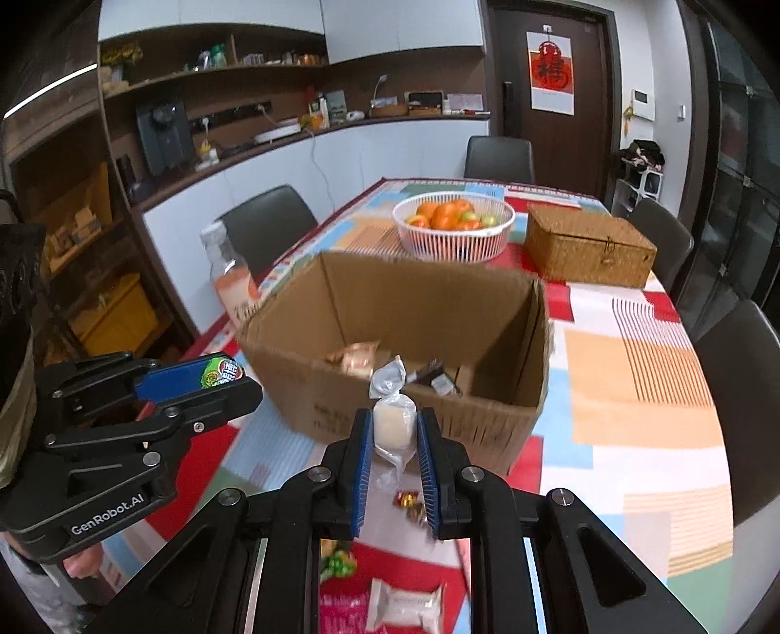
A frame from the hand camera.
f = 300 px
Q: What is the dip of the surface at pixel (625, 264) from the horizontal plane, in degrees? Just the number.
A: 87
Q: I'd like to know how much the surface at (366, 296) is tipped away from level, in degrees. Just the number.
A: 90
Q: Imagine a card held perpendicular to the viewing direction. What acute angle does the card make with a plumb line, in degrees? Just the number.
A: 39
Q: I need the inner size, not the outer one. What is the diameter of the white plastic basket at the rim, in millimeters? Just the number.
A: 256
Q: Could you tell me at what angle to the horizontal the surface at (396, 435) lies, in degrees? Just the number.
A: 48
